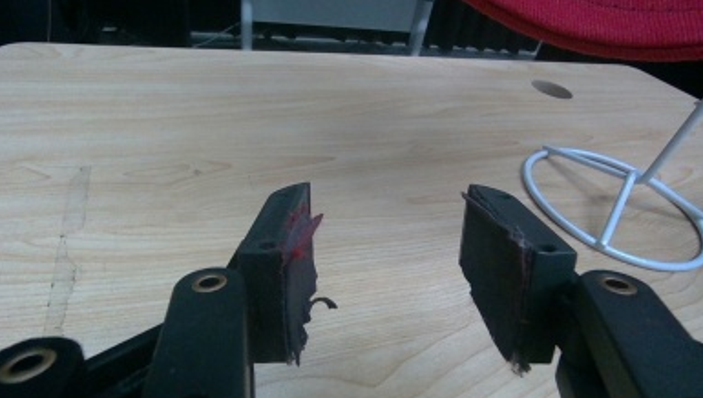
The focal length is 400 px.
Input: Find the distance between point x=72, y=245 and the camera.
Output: 19.1 centimetres.
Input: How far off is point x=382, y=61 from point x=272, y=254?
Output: 41.4 centimetres.
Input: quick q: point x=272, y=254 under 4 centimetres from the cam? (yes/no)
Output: No.
